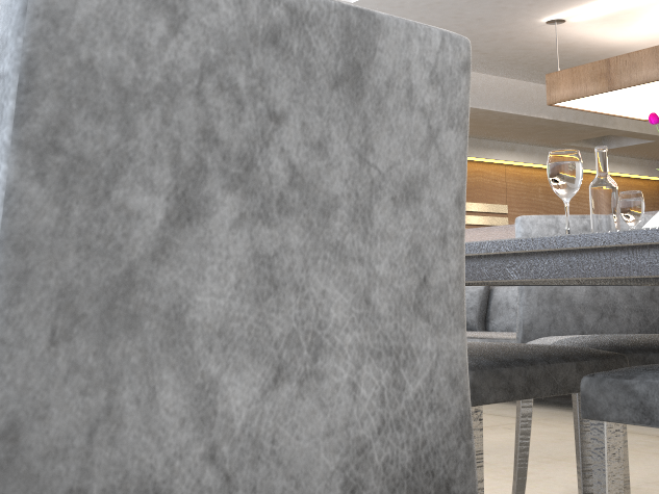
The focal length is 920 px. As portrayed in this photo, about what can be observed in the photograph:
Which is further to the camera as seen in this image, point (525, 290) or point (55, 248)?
point (525, 290)

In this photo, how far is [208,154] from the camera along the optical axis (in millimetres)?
563

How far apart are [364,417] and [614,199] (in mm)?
1204

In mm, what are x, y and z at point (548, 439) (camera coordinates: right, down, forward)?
(849, 746, 3702)

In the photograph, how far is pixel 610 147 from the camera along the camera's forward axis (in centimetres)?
1036

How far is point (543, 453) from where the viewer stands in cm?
336

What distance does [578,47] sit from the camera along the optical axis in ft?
23.8

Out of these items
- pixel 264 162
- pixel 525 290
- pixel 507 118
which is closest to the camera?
pixel 264 162

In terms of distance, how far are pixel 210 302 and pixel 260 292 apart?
0.04 meters

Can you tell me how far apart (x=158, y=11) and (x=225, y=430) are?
259 millimetres

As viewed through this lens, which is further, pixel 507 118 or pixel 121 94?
pixel 507 118

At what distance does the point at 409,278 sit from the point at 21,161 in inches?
12.3

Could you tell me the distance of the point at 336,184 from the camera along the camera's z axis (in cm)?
64

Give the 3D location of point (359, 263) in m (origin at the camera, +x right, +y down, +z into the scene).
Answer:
(0.02, 0.01, 0.66)

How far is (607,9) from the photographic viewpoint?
630 centimetres

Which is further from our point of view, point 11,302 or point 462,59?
point 462,59

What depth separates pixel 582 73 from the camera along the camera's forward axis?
629 cm

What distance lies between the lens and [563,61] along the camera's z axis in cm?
771

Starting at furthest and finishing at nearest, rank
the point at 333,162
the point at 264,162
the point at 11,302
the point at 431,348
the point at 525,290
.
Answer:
the point at 525,290 > the point at 431,348 > the point at 333,162 > the point at 264,162 > the point at 11,302

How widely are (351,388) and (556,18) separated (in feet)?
20.6

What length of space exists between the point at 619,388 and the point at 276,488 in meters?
0.81

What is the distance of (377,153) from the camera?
66 centimetres

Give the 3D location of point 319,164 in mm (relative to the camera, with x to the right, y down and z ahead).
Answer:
(-7, -56, 624)
